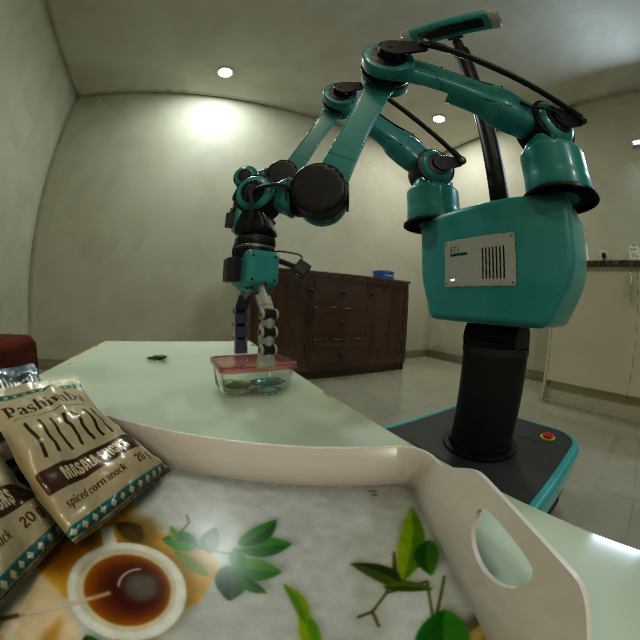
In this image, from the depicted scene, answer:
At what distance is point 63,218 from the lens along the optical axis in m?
1.40

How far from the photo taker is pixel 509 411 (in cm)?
46.5

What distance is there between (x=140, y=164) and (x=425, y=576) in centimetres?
258.4

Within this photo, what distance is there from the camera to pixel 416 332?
3.00m

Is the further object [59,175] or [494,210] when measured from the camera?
[59,175]

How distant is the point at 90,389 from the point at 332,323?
1.78 metres

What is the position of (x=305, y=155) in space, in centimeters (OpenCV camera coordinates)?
(-4.0, -45.5, 66.6)

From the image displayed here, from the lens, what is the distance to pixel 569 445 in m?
0.44

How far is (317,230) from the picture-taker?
2383 mm

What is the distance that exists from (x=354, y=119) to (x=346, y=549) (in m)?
0.56

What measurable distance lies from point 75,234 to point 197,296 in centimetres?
119.5

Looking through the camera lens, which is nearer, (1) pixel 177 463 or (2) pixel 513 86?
(1) pixel 177 463

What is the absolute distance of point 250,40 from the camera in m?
1.20

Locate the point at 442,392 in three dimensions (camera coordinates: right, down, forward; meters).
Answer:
(0.838, 0.496, 1.708)

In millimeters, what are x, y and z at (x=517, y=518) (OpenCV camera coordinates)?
(89, 89, 78)

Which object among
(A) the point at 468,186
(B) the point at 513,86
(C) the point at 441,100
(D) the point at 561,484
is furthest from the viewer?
(A) the point at 468,186

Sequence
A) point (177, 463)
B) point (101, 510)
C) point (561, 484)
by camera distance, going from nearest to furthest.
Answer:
point (101, 510)
point (177, 463)
point (561, 484)

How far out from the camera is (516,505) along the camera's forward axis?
0.13 meters

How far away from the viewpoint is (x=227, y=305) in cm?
208.8

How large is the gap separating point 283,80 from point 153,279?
1.99 m

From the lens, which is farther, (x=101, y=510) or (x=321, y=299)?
(x=321, y=299)

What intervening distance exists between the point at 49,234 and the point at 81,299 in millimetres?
648

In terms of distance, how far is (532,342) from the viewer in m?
1.89
